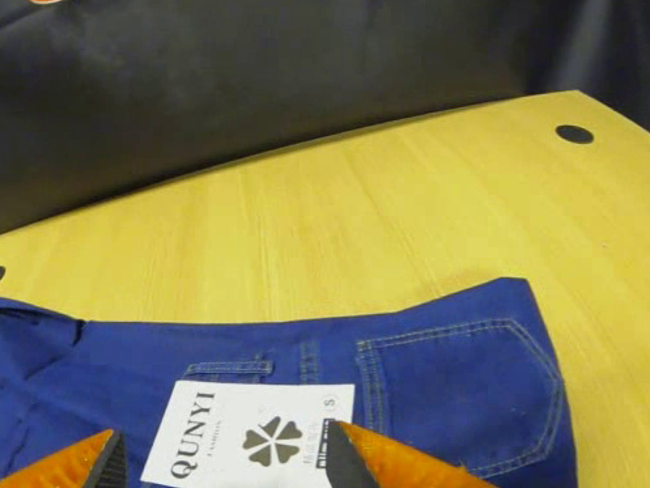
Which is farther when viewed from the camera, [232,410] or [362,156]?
[362,156]

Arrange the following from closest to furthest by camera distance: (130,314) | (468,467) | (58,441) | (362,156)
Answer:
(468,467)
(58,441)
(130,314)
(362,156)

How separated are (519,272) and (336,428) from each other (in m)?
0.26

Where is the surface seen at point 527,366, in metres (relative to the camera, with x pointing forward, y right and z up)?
(0.225, 0.128, -0.080)

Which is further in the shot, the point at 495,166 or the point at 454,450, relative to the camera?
the point at 495,166

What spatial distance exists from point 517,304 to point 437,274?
0.10 metres

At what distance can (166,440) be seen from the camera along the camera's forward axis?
22.4cm

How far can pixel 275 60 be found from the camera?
1.547 feet

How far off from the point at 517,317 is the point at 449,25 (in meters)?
0.46

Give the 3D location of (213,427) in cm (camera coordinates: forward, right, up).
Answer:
(22.9, -6.3, -12.8)

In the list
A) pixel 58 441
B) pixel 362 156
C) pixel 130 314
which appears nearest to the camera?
pixel 58 441

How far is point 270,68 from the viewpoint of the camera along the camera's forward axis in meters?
0.48

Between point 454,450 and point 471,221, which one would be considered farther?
point 471,221

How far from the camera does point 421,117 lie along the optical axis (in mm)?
609

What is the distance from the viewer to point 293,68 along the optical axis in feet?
1.59

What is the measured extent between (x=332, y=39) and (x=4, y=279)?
1.880 feet

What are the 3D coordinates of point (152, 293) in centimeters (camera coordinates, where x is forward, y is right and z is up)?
(39.6, -17.3, -5.7)

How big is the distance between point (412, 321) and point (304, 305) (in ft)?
0.37

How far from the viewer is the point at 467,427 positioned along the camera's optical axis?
0.670ft

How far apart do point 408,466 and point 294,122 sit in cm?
50.8

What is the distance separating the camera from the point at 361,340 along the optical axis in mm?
272

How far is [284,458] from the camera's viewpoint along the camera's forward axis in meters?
0.21

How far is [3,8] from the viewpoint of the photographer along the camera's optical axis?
30.0cm
